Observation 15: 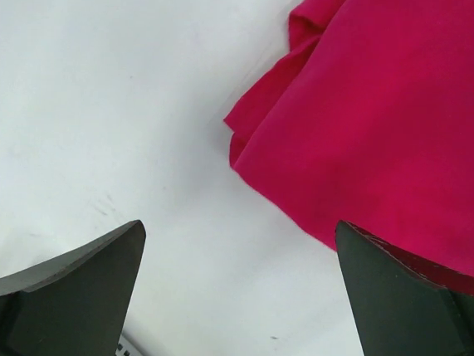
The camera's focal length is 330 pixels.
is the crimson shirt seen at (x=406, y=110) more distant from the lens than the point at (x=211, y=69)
no
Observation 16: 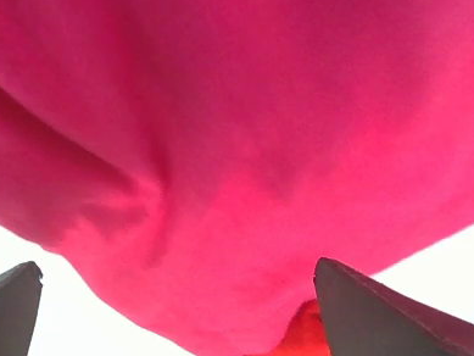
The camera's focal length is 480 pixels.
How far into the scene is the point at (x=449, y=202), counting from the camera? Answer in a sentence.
The distance from the camera to the point at (x=449, y=202) comes out to 19.6 cm.
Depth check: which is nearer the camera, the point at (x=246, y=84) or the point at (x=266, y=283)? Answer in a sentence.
Between the point at (x=246, y=84) and the point at (x=266, y=283), the lens is nearest to the point at (x=246, y=84).
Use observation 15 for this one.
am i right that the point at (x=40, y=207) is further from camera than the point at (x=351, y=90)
yes
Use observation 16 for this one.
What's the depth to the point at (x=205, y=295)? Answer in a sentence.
The camera depth at the point at (x=205, y=295) is 20.3 cm.
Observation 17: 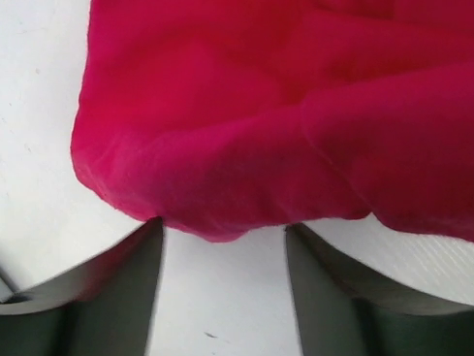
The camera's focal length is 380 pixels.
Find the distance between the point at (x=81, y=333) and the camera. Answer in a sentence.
The point at (x=81, y=333) appears at a camera distance of 6.8 cm.
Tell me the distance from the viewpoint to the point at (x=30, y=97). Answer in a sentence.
The point at (x=30, y=97) has a depth from the camera of 20.8 cm.
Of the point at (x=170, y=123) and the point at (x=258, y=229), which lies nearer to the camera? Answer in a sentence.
In this photo, of the point at (x=170, y=123) and the point at (x=258, y=229), the one closer to the camera is the point at (x=170, y=123).
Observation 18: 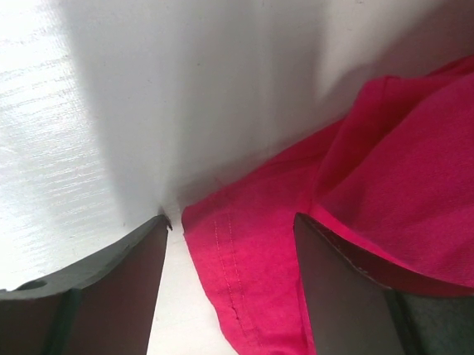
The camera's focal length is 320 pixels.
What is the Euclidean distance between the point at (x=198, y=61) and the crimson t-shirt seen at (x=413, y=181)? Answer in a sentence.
distance from the point at (x=198, y=61) to the crimson t-shirt seen at (x=413, y=181) is roughly 8.3 cm
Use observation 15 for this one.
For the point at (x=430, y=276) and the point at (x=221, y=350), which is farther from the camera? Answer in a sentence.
Of the pair the point at (x=430, y=276) and the point at (x=221, y=350), the one farther out is the point at (x=221, y=350).
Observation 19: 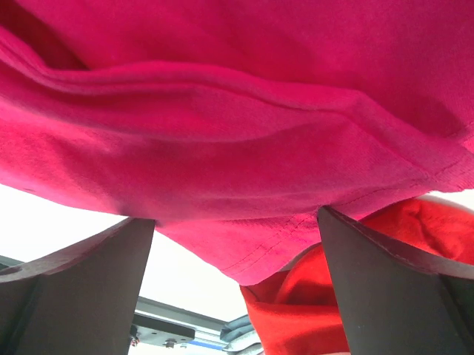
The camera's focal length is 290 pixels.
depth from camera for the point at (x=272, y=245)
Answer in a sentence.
The range from the camera to the point at (x=272, y=245) is 16.0 cm.
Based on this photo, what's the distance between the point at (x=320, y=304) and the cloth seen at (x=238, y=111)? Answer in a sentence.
The Euclidean distance from the point at (x=320, y=304) to the cloth seen at (x=238, y=111) measures 15.0 cm.
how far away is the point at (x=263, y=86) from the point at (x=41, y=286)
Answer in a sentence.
In the real scene, the point at (x=41, y=286) and the point at (x=263, y=86) are separated by 8.4 cm, point to point.
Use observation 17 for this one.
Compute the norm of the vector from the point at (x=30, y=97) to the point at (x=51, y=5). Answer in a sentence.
The segment joining the point at (x=30, y=97) and the point at (x=51, y=5) has a length of 5.4 cm.
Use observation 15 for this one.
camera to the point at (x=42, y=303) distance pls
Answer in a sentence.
The z-distance from the camera to the point at (x=42, y=303) is 7.5 cm.
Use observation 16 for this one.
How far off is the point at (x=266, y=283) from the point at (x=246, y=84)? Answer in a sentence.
In the real scene, the point at (x=246, y=84) and the point at (x=266, y=283) are separated by 9.7 cm, point to point.
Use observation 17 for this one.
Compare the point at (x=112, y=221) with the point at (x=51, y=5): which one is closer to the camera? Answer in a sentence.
Of the two, the point at (x=112, y=221) and the point at (x=51, y=5), the one nearest the camera is the point at (x=51, y=5).
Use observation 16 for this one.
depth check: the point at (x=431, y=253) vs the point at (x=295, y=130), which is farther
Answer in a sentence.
Of the pair the point at (x=431, y=253) and the point at (x=295, y=130), the one farther out is the point at (x=431, y=253).
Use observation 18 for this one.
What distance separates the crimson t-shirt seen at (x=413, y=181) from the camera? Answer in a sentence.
The crimson t-shirt seen at (x=413, y=181) has a depth from the camera of 10.9 cm.
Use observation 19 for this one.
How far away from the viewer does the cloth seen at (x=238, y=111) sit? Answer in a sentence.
The camera sees the cloth seen at (x=238, y=111) at a depth of 10.0 cm.
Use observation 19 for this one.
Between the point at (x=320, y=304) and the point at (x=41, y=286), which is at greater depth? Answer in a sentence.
Depth comparison of the point at (x=320, y=304) and the point at (x=41, y=286): the farther is the point at (x=320, y=304).
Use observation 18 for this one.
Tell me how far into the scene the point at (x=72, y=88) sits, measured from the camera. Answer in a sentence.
The point at (x=72, y=88) has a depth from the camera of 10.4 cm.
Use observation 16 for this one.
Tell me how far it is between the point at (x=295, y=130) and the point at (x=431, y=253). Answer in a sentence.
The real-world distance between the point at (x=295, y=130) and the point at (x=431, y=253) is approximately 11.6 cm.
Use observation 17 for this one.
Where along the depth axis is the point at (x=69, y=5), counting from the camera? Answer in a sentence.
From the look of it, the point at (x=69, y=5) is 17.3 cm from the camera.
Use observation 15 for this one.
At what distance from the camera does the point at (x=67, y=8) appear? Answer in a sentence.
The point at (x=67, y=8) sits 27.0 cm from the camera.
